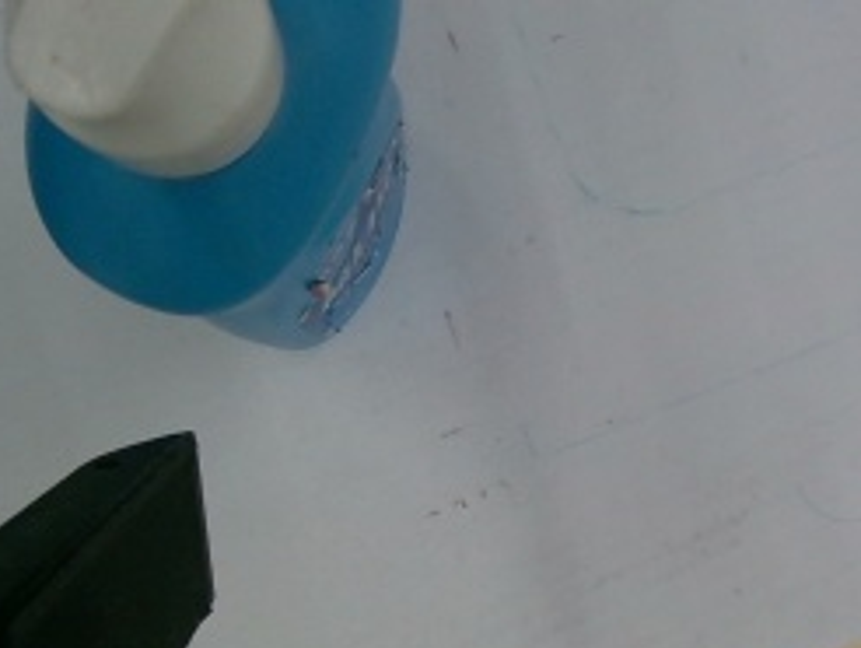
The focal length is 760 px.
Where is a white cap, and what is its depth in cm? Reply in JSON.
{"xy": [155, 75], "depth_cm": 8.9}
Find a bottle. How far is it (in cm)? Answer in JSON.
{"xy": [215, 127], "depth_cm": 10.1}
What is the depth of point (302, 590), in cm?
29.3
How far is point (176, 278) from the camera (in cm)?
12.7
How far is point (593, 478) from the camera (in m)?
0.302
